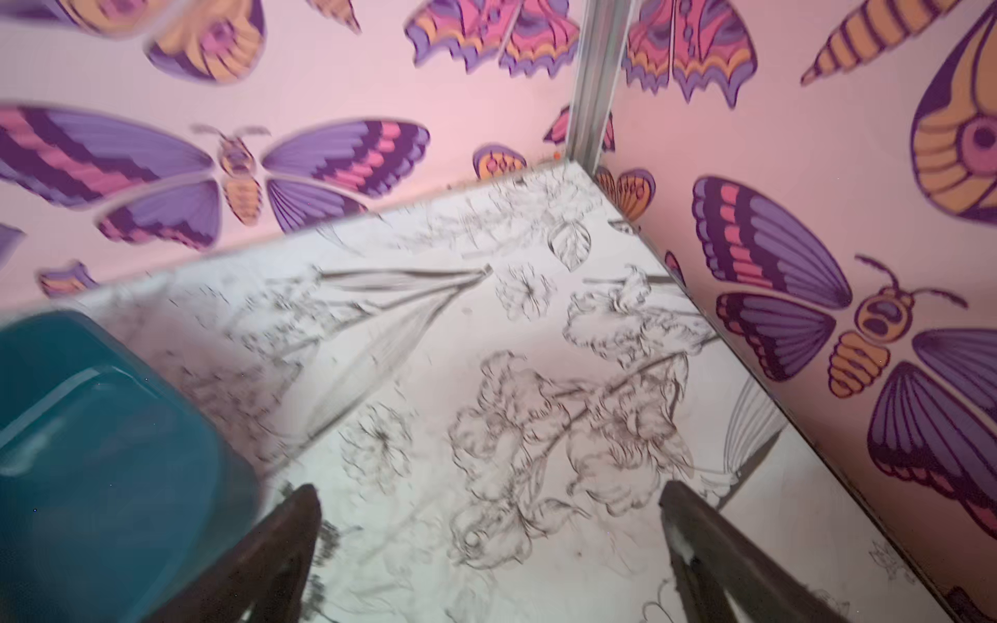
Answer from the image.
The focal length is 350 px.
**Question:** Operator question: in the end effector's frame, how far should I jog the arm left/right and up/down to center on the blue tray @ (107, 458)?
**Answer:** 289 mm to the left; 124 mm down

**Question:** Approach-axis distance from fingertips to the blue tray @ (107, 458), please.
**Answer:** 122 mm

